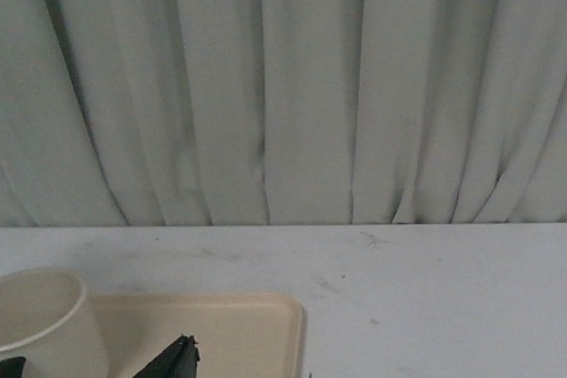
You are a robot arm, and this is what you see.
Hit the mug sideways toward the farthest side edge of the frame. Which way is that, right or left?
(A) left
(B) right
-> (B) right
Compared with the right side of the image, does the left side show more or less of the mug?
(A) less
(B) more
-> (B) more
